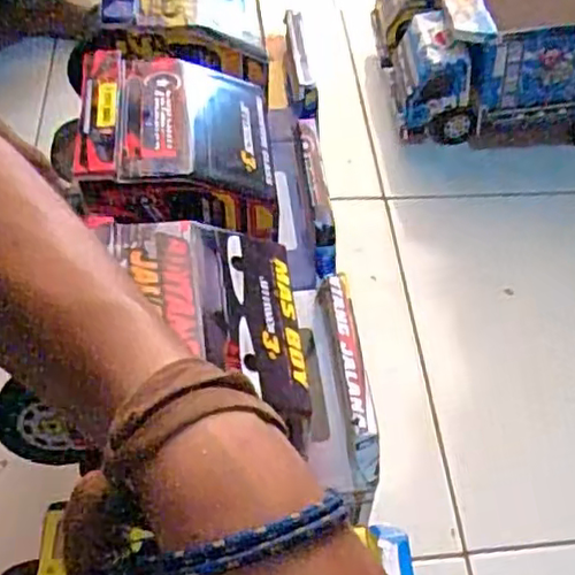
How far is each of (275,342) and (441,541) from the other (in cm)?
34.0

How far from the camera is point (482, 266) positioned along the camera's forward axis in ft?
2.91

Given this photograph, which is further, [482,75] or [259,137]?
[482,75]

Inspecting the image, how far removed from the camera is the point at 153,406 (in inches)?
7.06

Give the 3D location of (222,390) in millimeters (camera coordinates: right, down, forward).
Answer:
(-17, 27, 190)

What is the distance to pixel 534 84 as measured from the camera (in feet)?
2.53

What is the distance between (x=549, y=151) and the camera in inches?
33.23

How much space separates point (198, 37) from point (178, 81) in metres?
0.06

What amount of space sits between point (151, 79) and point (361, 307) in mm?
409

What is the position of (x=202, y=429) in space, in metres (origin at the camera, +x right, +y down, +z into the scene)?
(-0.020, 0.034, 0.178)

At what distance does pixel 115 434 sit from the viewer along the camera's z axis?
0.18 m

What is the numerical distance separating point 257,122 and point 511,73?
450 millimetres

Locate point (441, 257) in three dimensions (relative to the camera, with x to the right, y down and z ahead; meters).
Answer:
(0.196, -0.039, 0.900)

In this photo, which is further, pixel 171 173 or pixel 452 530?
pixel 452 530

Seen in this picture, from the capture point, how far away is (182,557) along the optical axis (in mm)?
165

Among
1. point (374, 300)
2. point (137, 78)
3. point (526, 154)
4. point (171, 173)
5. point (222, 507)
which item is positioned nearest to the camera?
point (222, 507)

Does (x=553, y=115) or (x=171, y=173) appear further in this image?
(x=553, y=115)

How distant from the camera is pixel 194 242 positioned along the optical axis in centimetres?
33.6

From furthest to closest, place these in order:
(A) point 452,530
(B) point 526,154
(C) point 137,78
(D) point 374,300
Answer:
(B) point 526,154, (D) point 374,300, (A) point 452,530, (C) point 137,78

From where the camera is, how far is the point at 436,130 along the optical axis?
2.777ft

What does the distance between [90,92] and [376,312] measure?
426 millimetres

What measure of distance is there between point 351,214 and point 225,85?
391mm

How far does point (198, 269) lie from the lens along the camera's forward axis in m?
0.33
